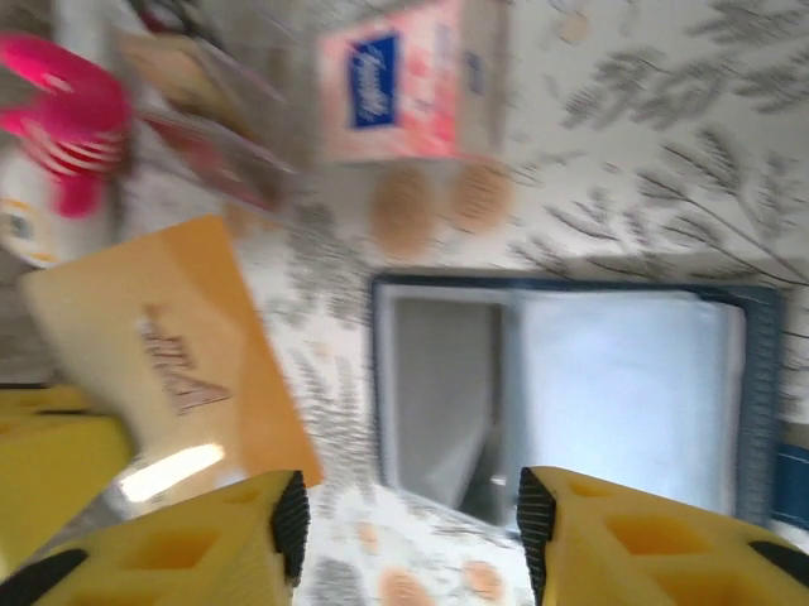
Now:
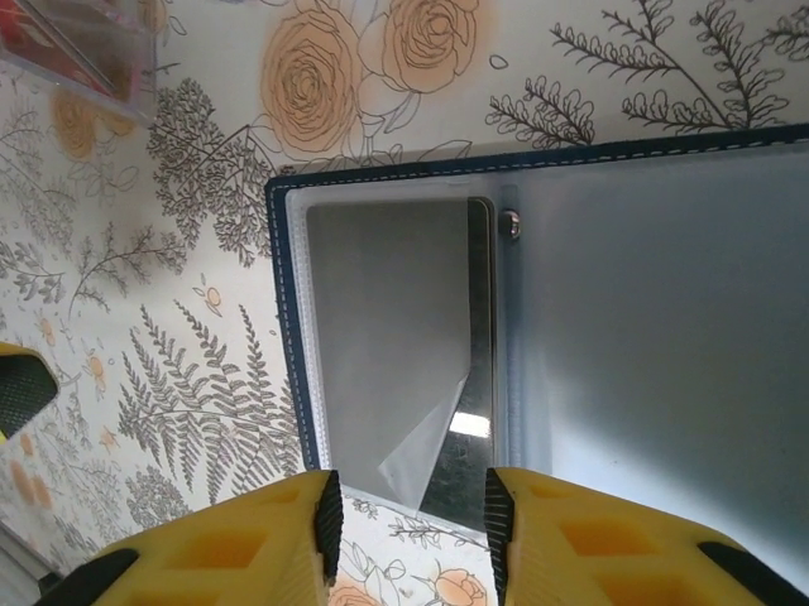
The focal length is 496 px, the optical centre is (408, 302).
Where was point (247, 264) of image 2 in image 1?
[349, 329]
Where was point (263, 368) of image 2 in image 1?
[353, 403]
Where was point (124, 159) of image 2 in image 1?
[268, 247]
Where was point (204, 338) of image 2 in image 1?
[311, 378]
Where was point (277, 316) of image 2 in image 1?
[369, 367]
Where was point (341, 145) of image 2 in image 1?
[419, 258]
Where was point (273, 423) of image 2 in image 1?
[356, 444]
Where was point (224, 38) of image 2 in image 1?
[347, 181]
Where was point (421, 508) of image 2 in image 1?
[457, 509]
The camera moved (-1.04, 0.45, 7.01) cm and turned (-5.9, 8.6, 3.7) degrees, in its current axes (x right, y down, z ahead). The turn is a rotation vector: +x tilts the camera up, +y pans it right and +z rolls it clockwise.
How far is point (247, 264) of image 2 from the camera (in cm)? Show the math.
Match in image 1: (349, 329)
Lens distortion: small
Without the rotation = (349, 329) rotated by (5.9, -8.6, -3.7) degrees = (272, 284)
Disparity in x = 272 - 247 = 25 px
Pixels from centre = 272 - 408 = -136 px
Depth = (focal length · move right - pixels from centre · move ahead) / disparity = (496 · (-1.04) - (-136) · 7.01) / 25 = (-515.84 - (-953.36)) / 25 = 437.52 / 25 = 17.5 cm
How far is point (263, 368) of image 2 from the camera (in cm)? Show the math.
Match in image 1: (353, 403)
Lens distortion: small
Without the rotation = (353, 403) rotated by (5.9, -8.6, -3.7) degrees = (282, 358)
Disparity in x = 282 - 263 = 19 px
Pixels from centre = 282 - 408 = -126 px
Depth = (focal length · move right - pixels from centre · move ahead) / disparity = (496 · (-1.04) - (-126) · 7.01) / 19 = (-515.84 - (-883.26)) / 19 = 367.42 / 19 = 19.3 cm
